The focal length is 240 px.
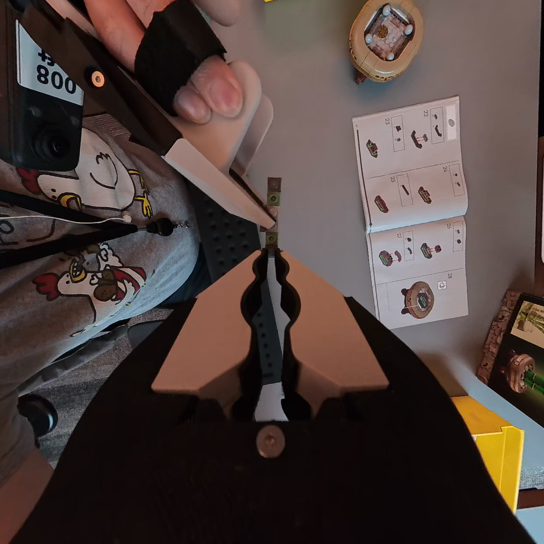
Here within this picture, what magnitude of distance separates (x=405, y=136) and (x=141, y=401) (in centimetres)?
50.7

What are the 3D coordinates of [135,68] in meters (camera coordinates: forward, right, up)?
(0.108, -0.060, 0.090)

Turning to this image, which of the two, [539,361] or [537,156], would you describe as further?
[537,156]

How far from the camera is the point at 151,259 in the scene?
395 mm

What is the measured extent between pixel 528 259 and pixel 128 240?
697 millimetres

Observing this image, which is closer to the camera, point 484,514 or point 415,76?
point 484,514

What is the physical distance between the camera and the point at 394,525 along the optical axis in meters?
0.040

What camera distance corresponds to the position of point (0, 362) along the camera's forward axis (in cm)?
24.3

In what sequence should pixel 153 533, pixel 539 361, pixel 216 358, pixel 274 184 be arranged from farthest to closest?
pixel 539 361 → pixel 274 184 → pixel 216 358 → pixel 153 533

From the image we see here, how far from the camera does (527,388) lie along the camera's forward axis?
402 millimetres

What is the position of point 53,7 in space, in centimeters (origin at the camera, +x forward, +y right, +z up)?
(10.5, -9.3, 11.3)

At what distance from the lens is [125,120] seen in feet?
0.362

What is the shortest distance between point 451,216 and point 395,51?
0.900 ft

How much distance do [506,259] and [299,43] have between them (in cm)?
52.2

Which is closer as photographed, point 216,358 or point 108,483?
point 108,483

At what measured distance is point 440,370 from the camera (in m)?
0.495

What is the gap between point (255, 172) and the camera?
42.5 cm

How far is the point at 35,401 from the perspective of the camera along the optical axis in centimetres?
130.8

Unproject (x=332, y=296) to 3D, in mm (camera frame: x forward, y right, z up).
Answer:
(96, 24, -10)

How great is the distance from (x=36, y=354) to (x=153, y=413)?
1.064ft

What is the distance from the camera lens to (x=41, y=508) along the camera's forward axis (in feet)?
0.149

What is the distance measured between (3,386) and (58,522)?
0.327 m

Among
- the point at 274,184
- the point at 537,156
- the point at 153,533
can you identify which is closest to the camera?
the point at 153,533
